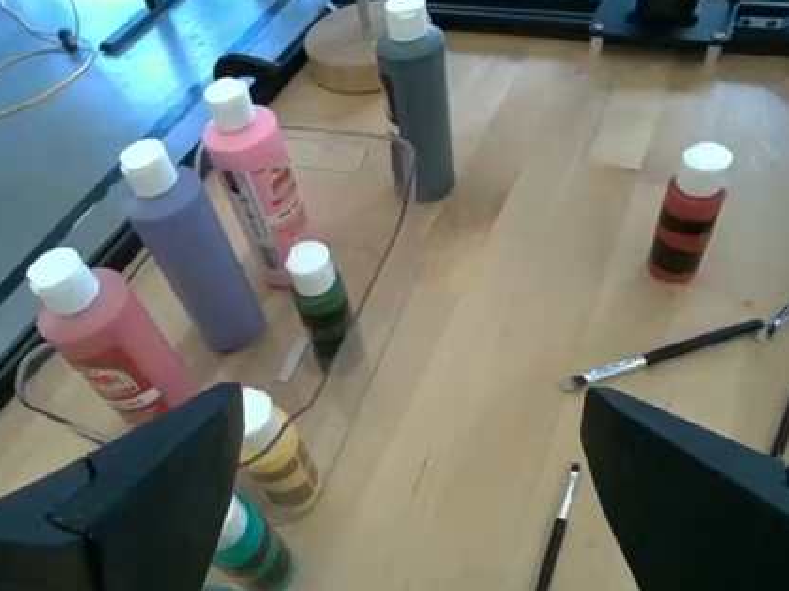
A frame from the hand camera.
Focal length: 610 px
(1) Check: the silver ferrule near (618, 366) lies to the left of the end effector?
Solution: no
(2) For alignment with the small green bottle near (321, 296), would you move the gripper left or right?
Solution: left
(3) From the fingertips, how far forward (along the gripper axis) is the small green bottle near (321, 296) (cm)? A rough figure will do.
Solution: 25
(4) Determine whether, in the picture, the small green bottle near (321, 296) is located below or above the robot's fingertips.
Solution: above
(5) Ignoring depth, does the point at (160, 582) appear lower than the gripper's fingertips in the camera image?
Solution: yes
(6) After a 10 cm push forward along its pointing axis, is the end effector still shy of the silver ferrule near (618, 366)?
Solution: yes
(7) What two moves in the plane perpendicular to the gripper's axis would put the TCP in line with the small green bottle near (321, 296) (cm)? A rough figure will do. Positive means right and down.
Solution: [-3, 7]
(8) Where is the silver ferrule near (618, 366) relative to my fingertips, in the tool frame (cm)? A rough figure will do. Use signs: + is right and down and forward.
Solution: [16, 11, 26]
